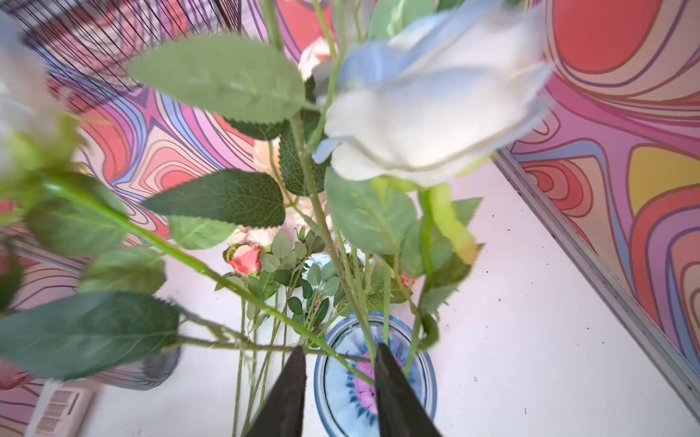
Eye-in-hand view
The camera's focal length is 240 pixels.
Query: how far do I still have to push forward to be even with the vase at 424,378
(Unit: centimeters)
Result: 5.6 centimeters in the pointing direction.
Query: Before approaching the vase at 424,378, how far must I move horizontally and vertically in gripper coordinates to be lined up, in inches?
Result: Go 2.8 inches to the right and 4.1 inches down.
